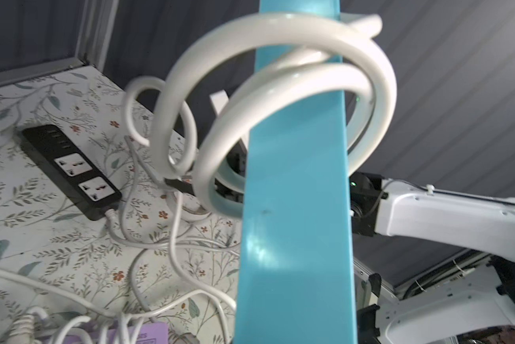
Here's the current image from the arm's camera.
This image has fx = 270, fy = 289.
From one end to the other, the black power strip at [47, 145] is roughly 163 mm.
